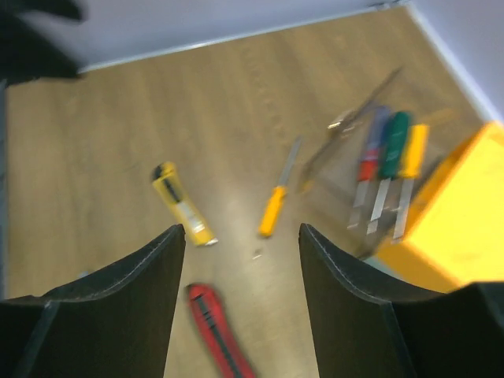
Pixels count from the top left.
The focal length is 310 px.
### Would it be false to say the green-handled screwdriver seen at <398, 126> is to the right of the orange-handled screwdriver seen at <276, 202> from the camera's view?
no

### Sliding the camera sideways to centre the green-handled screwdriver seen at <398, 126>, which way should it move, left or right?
right

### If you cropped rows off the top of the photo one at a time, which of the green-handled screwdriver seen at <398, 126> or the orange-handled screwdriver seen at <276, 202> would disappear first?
the green-handled screwdriver

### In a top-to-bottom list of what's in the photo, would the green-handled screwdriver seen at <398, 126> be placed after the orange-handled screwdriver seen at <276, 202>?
no

